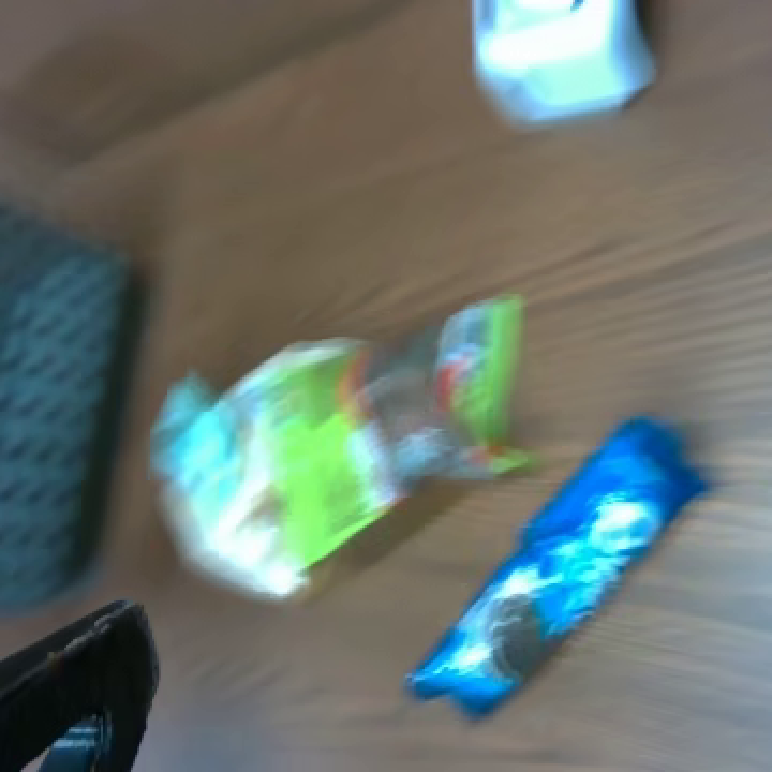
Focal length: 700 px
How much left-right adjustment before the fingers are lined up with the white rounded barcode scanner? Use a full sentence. Measured sideways from the fingers, the position of the white rounded barcode scanner is 1.6 in to the right.
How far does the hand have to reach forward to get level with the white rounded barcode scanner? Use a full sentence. Only counting the approach direction, the white rounded barcode scanner is forward of the fingertip plane by 14.7 in.
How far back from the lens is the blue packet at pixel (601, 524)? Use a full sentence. Relative to the camera, the blue packet sits at a depth of 13.4 in.
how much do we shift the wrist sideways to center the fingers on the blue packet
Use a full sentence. With respect to the gripper tips, the lateral displacement of the blue packet is 2.1 in to the right.
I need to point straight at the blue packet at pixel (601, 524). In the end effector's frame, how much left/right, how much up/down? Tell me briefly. You'd move 2.1 in to the right and 5.2 in down.
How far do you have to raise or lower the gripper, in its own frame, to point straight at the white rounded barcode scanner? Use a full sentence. For the arm to point straight at the white rounded barcode scanner, its up/down shift in the gripper's own frame is 3.1 in up.
